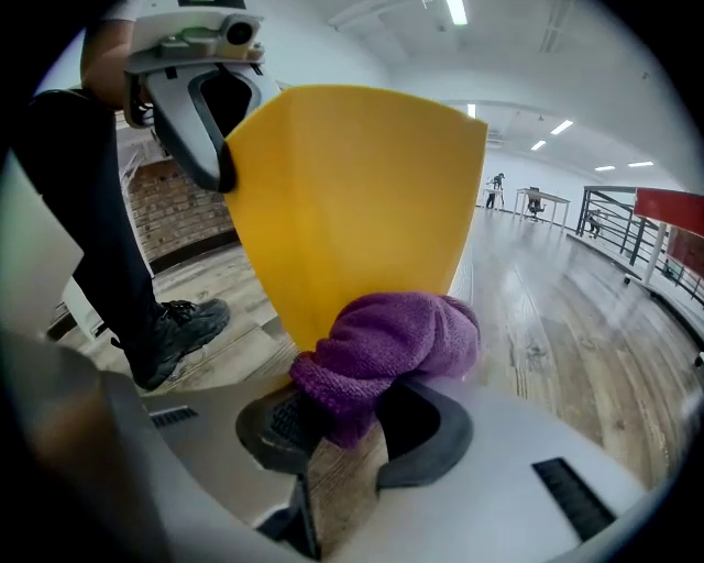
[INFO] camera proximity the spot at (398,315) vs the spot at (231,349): spot at (398,315)
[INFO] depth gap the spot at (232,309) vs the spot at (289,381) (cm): 32.3
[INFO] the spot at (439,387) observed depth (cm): 6.5
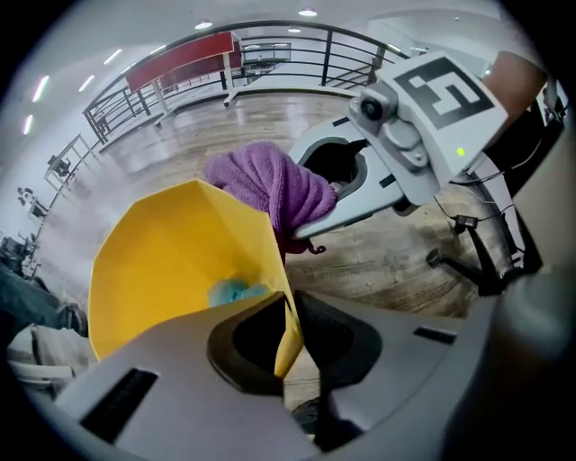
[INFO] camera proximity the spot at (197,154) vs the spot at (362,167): spot at (362,167)
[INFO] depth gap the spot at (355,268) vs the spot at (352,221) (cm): 25.0
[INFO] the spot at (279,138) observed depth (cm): 69.2
